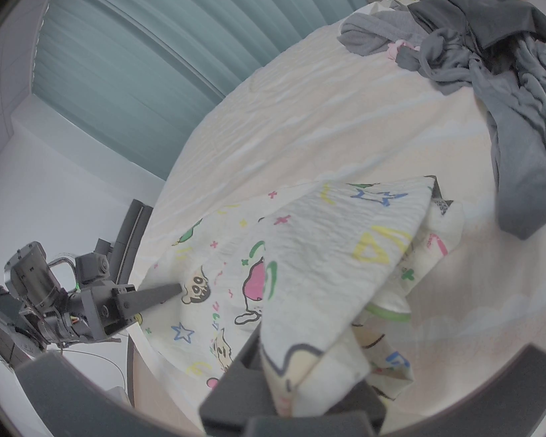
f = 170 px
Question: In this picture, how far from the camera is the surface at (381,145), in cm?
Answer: ~14.7 centimeters.

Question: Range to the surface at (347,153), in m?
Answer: ~0.173 meters.

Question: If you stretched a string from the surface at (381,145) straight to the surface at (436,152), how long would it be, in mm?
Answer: ~56 millimeters.

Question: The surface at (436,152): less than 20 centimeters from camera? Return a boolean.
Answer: True

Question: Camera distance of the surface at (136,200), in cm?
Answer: ~199.9 centimeters.

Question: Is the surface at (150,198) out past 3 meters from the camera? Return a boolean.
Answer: False

